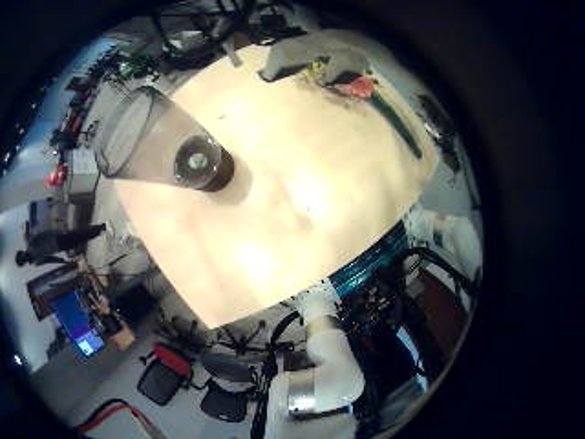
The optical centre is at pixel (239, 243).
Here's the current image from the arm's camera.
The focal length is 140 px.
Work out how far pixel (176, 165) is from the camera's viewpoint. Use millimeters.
153 millimeters

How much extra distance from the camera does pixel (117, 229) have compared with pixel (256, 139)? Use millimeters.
744 millimeters

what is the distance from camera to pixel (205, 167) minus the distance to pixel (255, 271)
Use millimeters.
-159 millimeters

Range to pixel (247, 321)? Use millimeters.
1333 millimeters

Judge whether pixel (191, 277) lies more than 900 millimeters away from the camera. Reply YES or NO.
NO

